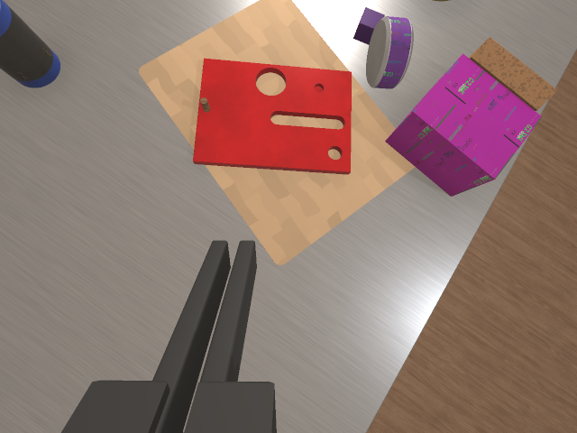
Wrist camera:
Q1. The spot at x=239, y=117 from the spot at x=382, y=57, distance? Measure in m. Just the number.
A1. 0.200

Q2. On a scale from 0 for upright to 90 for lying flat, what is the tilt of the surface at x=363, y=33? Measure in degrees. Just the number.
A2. 0

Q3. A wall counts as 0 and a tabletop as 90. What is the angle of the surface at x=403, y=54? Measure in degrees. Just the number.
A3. 52

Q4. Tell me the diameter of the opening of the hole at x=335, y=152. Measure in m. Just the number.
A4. 0.020

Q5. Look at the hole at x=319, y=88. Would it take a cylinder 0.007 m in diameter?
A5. Yes.

